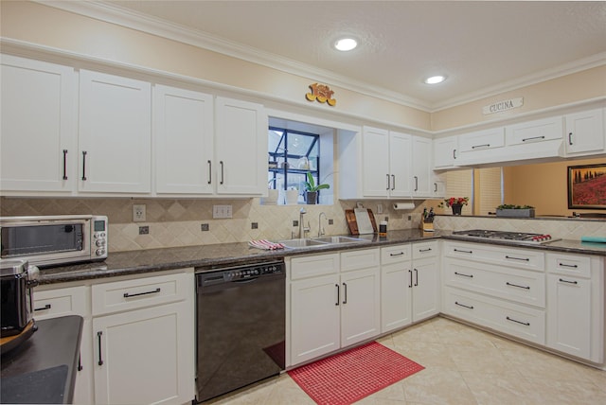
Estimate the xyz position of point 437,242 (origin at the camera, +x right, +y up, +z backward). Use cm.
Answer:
(151, -45, -329)

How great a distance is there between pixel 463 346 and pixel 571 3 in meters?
2.75

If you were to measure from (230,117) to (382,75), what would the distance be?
172cm

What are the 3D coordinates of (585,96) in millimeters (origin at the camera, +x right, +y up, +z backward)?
(2650, 999, -2762)

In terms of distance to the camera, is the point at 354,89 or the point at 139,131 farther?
the point at 354,89

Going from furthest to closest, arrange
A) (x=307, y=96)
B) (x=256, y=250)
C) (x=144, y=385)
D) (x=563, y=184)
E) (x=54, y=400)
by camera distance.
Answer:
(x=563, y=184) > (x=307, y=96) > (x=256, y=250) > (x=144, y=385) > (x=54, y=400)

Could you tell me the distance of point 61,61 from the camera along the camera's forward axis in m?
1.77

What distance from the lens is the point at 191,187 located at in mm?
2174

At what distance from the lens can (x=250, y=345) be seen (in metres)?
2.04

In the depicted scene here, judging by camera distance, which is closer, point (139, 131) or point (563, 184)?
point (139, 131)

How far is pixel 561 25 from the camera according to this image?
7.27ft

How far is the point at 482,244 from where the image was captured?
2.93 m

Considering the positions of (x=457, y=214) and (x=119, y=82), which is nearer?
(x=119, y=82)

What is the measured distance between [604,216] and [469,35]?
2659 millimetres

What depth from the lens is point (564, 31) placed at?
230 centimetres

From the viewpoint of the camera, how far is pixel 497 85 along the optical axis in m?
3.31

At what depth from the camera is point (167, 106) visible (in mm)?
2094

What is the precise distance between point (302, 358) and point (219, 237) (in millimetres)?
1202

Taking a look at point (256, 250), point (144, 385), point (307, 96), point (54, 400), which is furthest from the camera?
point (307, 96)

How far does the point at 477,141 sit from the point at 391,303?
213 centimetres

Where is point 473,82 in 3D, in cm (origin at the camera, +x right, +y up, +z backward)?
(190, 133, -327)

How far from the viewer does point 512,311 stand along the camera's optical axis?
2717 millimetres

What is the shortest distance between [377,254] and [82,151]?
2.39 meters
